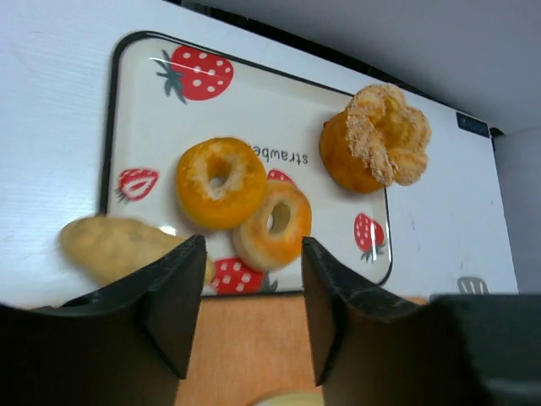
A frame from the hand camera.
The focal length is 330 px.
Need depth of the spot at (336, 246) from the camera. (Unit: cm)
41.7

I want to know how far the tray at (254, 101) is from the camera. (Unit: cm)
39.5

Length of the straight line joining the spot at (182, 330) and the tray at (254, 101)? (Unit: cm)
33.3

Which one is more distant from the lens: the spot at (182, 330) or the spot at (51, 18)?
spot at (51, 18)

What's the distance from my viewpoint to the spot at (137, 327)? (Unit: cm)
6.9

depth check: the spot at (53, 154) vs the spot at (490, 204), which is farther
spot at (490, 204)

